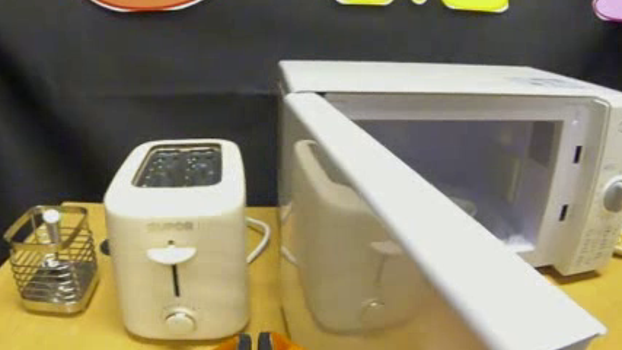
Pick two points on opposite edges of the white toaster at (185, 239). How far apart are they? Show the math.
Real span ≈ 12.0 cm
Edge pixels: (108, 245), (244, 236)
Span in the image = √((244 - 108)² + (245 - 236)²) = 136 px
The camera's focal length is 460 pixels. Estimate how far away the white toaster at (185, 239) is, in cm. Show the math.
Depth = focal length · real span / span in the image = 460 · 12.0 / 136 = 40.6 cm
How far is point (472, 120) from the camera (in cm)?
42.8
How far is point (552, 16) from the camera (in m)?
0.79
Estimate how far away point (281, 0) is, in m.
0.77
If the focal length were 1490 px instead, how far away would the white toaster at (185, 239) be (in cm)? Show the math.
Depth = focal length · real span / span in the image = 1490 · 12.0 / 136 = 131.5 cm
